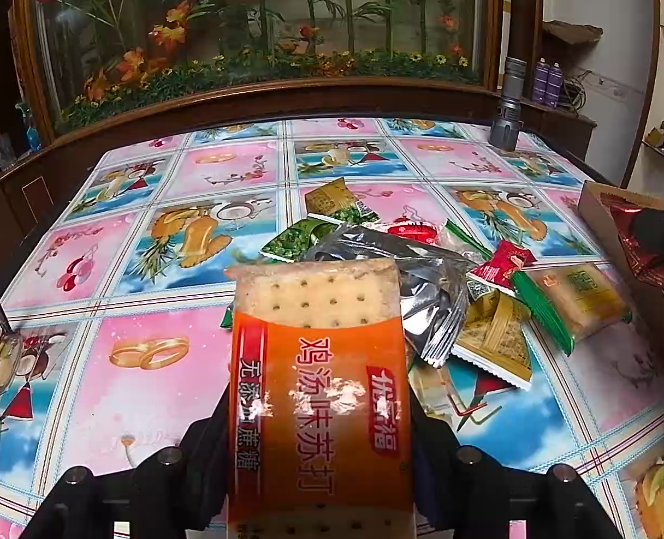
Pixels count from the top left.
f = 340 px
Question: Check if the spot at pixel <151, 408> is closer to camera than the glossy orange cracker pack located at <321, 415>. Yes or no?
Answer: No.

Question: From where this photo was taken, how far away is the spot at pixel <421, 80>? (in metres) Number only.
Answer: 1.147

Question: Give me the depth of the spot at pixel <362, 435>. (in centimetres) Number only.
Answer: 8.5

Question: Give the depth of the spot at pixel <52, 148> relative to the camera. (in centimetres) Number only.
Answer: 87.8

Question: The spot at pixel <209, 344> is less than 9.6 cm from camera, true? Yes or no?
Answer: No.

